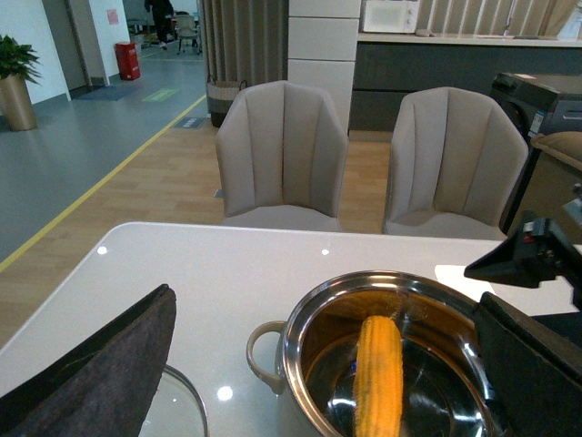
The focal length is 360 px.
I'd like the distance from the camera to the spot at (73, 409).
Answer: ~6.1 cm.
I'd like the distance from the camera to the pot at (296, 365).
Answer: ~34.4 cm.
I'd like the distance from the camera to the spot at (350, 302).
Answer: ~43.1 cm.
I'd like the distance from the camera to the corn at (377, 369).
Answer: ~34.0 cm.
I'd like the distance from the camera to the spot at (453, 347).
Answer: ~40.8 cm.
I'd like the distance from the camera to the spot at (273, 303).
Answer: ~60.5 cm.
